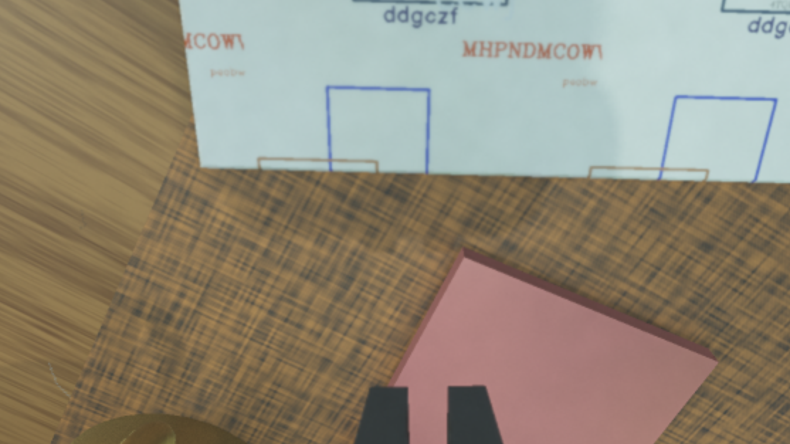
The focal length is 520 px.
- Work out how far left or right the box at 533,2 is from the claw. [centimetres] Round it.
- 2 cm to the right
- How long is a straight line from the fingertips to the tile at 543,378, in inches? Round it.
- roughly 3 in
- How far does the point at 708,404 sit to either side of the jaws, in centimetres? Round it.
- 10 cm to the right
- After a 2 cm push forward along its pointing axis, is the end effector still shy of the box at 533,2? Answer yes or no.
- no
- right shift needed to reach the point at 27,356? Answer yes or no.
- no
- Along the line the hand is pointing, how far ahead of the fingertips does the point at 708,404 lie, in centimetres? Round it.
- roughly 6 cm
